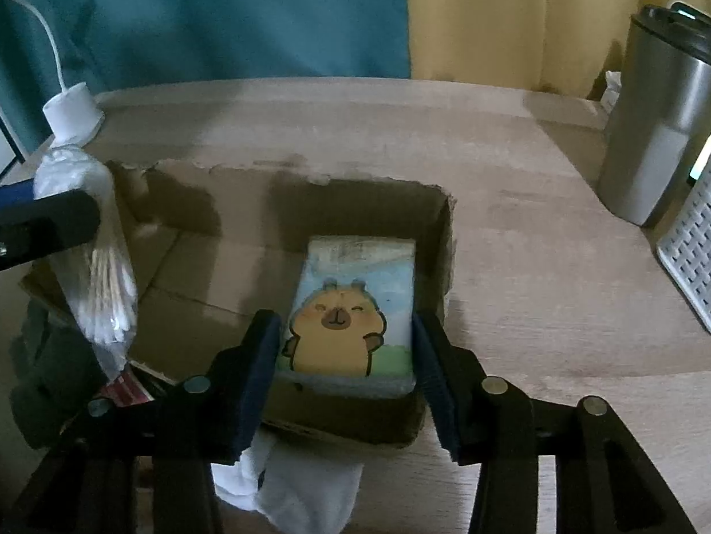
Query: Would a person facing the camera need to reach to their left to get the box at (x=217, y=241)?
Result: no
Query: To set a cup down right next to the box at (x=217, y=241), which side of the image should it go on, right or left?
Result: left
